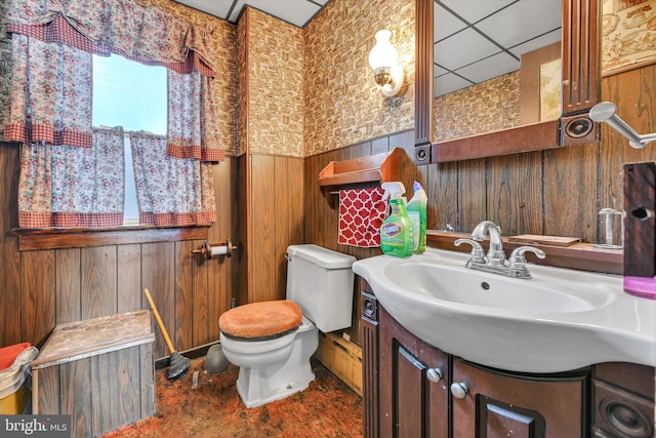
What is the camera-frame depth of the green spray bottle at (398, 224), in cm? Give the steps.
Edge pixels: (397, 181), (397, 257)
Actual size across the line of sight: about 29.4 cm
Apparent size = 257 - 181 = 76 px
Focal length: about 280 px
Depth = focal length * actual size / apparent size = 280 * 29.4 / 76 = 108.3 cm
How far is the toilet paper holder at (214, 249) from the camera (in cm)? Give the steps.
Edge pixels: (191, 251), (237, 248)
Actual size across the line of sight: about 32.2 cm
Apparent size = sqrt((237 - 191)^2 + (251 - 248)^2) = 46 px
Depth = focal length * actual size / apparent size = 280 * 32.2 / 46 = 196.0 cm
